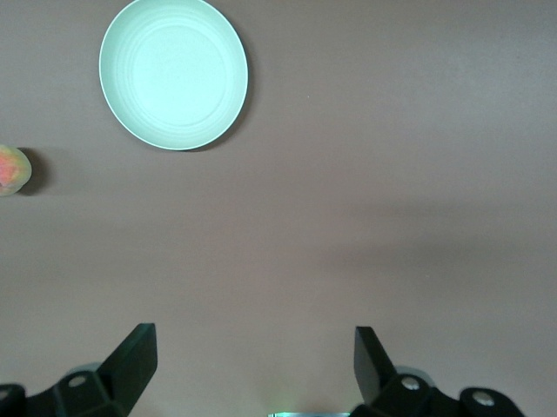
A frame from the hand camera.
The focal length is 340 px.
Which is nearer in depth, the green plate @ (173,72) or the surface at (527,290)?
the green plate @ (173,72)

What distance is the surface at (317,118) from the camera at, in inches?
around 21.5 in

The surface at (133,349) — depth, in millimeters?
around 127 mm

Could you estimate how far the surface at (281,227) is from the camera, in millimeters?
around 589 mm

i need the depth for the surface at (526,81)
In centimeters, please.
around 53.0 cm

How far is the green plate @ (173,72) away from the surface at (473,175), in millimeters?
around 522 mm

